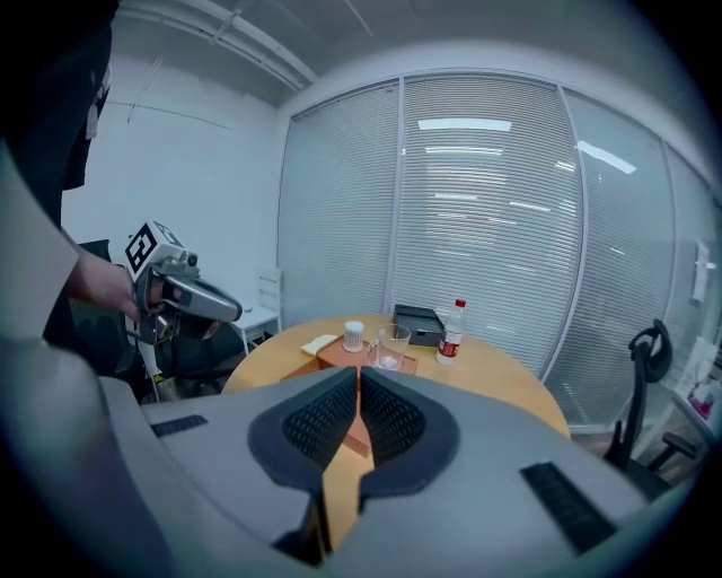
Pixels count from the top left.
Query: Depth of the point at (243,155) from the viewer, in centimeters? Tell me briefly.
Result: From the viewpoint of this photo, the point at (243,155) is 115.3 centimeters away.
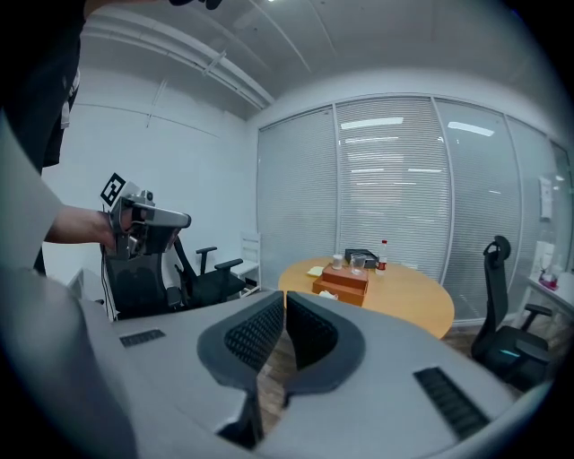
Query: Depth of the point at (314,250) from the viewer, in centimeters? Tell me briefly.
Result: From the viewpoint of this photo, the point at (314,250) is 147.9 centimeters away.
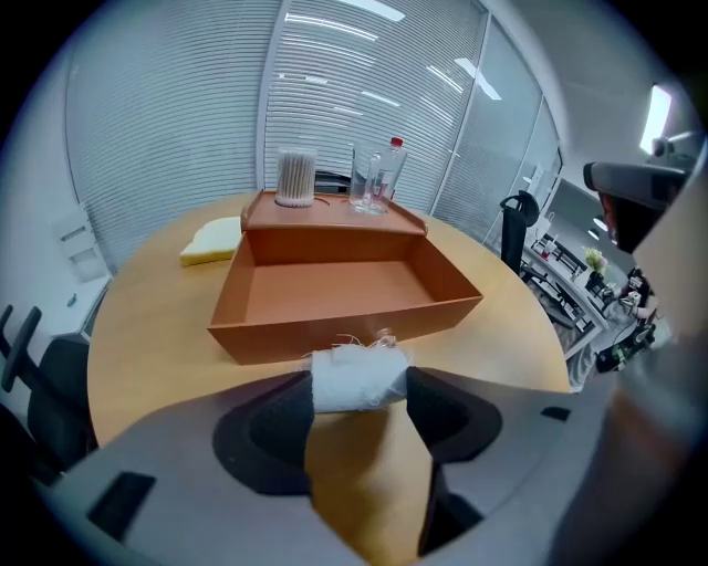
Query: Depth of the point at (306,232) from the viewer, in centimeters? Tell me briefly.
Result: From the viewpoint of this photo, the point at (306,232) is 18.1 centimeters away.
